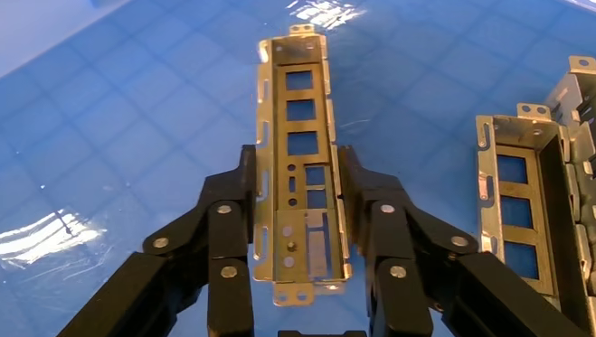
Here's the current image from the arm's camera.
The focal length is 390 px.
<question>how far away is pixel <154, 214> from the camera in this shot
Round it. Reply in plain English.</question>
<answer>The depth of pixel <154, 214> is 21 centimeters.</answer>
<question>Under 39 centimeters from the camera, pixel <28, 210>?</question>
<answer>Yep.</answer>
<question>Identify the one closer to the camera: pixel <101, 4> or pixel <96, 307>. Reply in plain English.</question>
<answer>Weighing pixel <101, 4> against pixel <96, 307> for camera distance, the nearer is pixel <96, 307>.</answer>
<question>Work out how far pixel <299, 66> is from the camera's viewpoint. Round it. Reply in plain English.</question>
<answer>By my estimate, pixel <299, 66> is 22 centimeters from the camera.</answer>
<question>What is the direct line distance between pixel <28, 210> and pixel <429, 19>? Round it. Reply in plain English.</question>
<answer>Pixel <28, 210> and pixel <429, 19> are 27 centimeters apart.</answer>
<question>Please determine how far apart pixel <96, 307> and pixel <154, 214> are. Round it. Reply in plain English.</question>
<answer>The direct distance between pixel <96, 307> and pixel <154, 214> works out to 13 centimeters.</answer>
